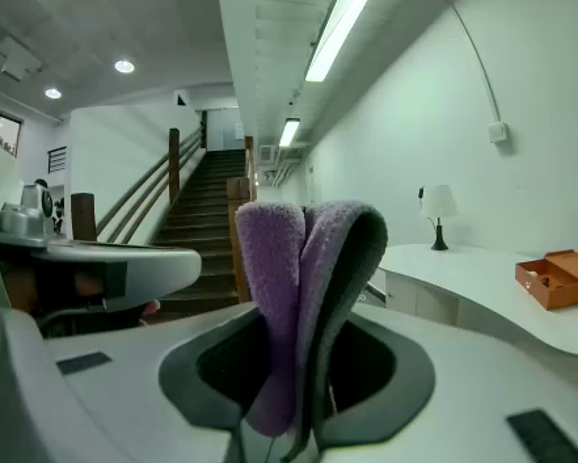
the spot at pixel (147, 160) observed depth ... 2.38 m.
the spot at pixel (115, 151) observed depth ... 1.74 m.
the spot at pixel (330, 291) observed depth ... 0.08 m.
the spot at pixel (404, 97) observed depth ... 1.17 m.
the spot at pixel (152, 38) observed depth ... 2.65 m.
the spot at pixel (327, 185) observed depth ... 3.14 m.
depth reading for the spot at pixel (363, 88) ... 1.65 m.
